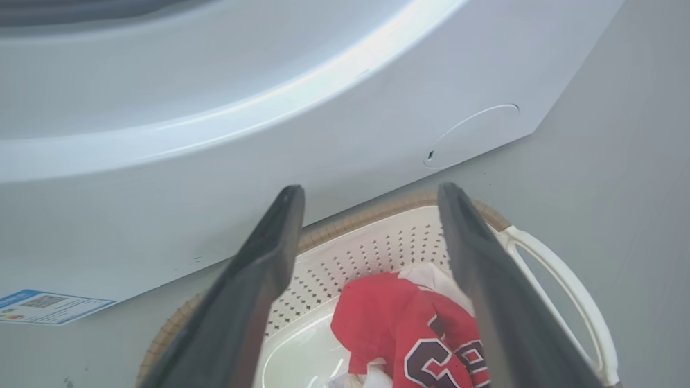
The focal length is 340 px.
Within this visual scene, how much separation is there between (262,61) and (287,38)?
0.070 feet

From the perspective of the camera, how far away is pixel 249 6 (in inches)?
6.81

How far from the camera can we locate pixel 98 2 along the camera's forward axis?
15.0 cm

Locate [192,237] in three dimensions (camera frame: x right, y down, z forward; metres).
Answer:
(-0.138, 0.039, 0.331)

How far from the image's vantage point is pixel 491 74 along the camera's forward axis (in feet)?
0.85

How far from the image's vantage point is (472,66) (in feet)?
0.79

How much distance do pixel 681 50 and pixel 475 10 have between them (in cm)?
54.4

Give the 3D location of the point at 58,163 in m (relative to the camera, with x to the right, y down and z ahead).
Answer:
(-0.163, -0.018, 0.206)

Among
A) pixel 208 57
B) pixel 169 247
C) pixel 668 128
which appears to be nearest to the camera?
pixel 208 57

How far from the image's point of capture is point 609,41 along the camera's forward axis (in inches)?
19.24

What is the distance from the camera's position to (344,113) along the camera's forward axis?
0.791 feet

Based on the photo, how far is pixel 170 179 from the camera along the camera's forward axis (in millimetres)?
243

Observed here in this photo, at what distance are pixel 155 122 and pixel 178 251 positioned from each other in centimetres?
17.1

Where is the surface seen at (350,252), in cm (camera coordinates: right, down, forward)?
(0.6, 5.2, 31.3)

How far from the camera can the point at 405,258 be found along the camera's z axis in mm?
360

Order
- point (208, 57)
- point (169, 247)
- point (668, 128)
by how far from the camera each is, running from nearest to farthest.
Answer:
point (208, 57) < point (169, 247) < point (668, 128)

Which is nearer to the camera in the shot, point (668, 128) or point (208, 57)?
point (208, 57)

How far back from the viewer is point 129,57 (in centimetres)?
17.8

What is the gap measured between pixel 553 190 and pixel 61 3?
0.48 meters

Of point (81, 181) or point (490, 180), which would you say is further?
point (490, 180)

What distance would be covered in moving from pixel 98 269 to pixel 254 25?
270 millimetres

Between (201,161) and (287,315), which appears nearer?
(201,161)

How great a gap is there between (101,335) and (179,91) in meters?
0.37
